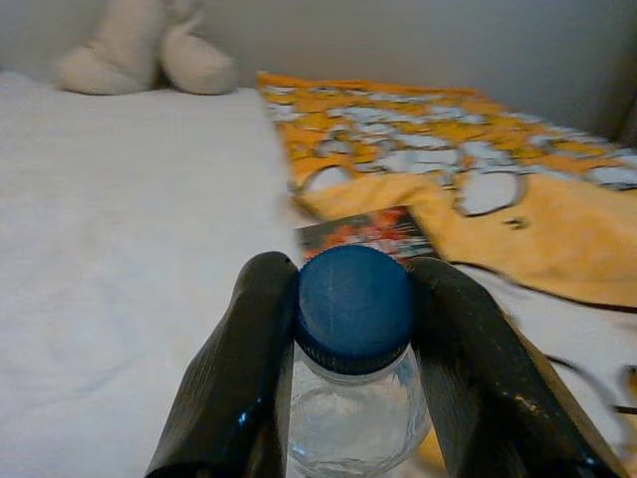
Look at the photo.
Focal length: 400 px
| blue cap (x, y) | (354,306) |
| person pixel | not in frame |
